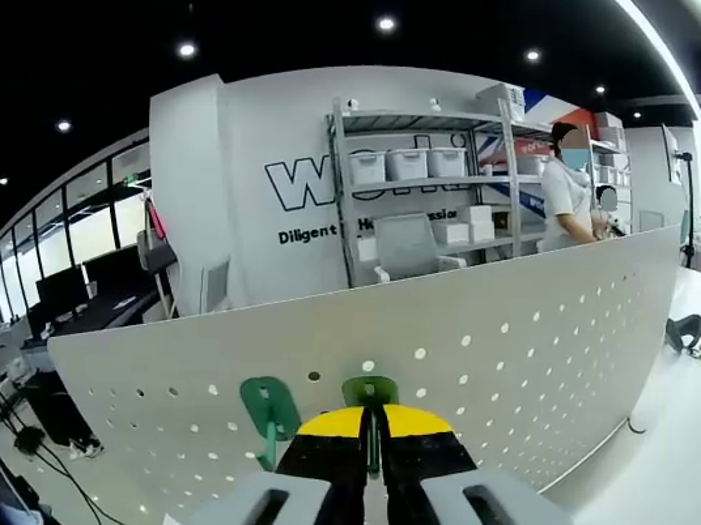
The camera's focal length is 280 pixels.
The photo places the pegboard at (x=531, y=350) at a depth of 0.5 ft.
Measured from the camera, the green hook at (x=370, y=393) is 0.4 ft away.
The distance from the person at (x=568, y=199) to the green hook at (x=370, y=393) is 5.3 ft.
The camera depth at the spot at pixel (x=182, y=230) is 6.7 ft.
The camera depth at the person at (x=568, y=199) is 3.7 ft.
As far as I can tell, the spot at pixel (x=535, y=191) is 9.1 ft from the camera.
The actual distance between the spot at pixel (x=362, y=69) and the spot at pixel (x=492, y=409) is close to 9.6 ft.
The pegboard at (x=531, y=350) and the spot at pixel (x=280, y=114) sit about 8.7 ft from each other.
